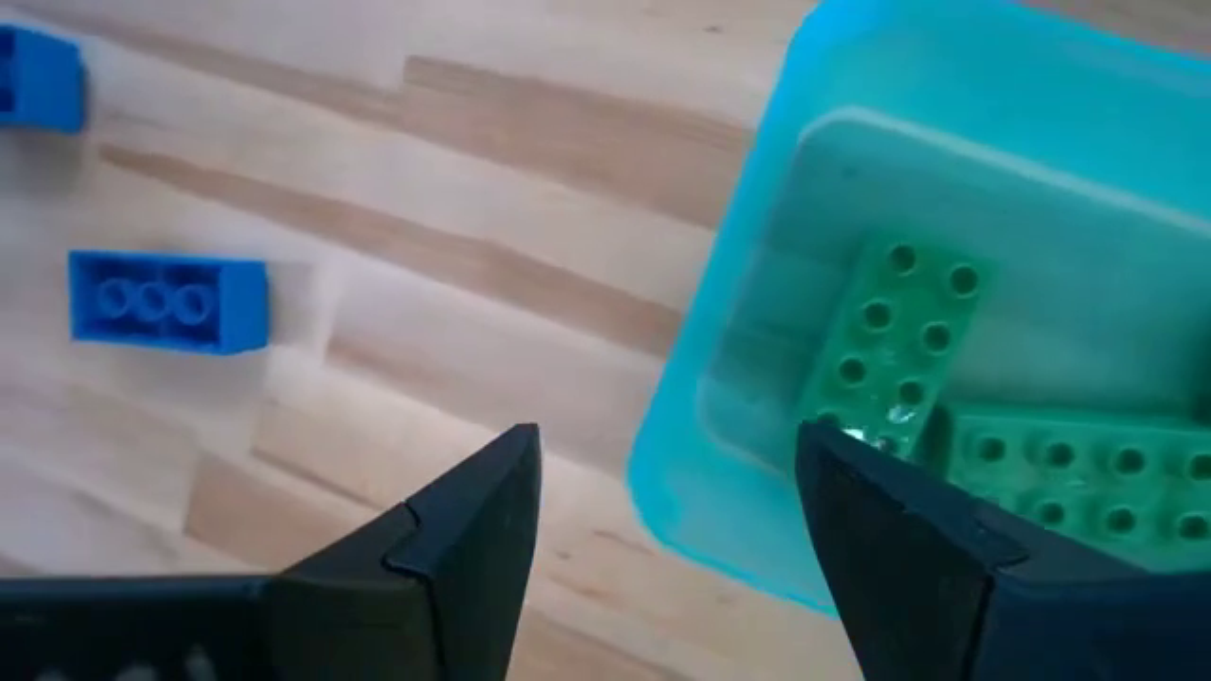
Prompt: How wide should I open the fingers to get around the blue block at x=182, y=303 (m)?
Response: 0.032 m

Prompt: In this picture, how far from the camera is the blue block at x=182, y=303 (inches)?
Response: 8.3 in

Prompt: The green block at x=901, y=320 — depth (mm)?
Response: 165 mm

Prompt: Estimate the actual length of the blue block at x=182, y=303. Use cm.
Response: 6.8 cm

